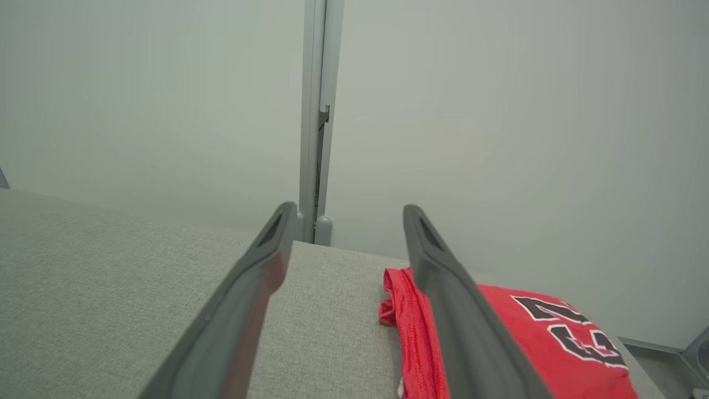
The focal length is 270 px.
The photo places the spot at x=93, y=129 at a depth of 63.2 cm.
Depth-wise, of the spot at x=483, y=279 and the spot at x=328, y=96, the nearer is the spot at x=483, y=279.
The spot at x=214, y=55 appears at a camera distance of 51.7 cm.
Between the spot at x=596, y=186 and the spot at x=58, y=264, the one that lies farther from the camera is the spot at x=596, y=186.
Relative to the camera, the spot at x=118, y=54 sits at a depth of 54.2 cm.
